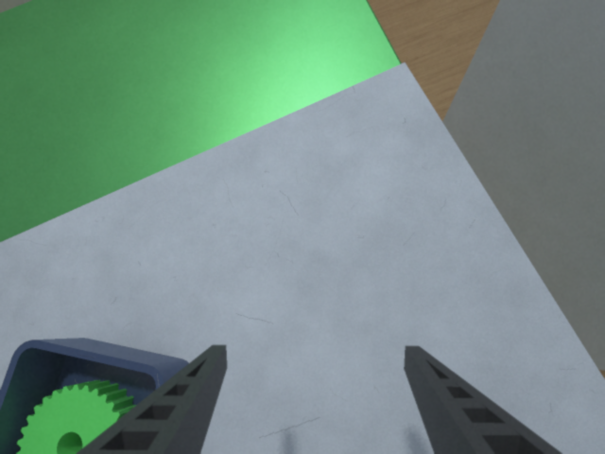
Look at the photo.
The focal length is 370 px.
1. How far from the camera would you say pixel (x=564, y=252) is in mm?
Pixel (x=564, y=252) sits about 572 mm away.
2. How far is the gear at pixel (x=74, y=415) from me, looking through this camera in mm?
Roughly 184 mm.
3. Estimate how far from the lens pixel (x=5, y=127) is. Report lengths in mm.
263 mm from the camera.
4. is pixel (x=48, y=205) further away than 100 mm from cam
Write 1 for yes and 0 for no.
1
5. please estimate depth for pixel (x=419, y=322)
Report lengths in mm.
Around 197 mm.
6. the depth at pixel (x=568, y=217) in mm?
The depth is 535 mm.
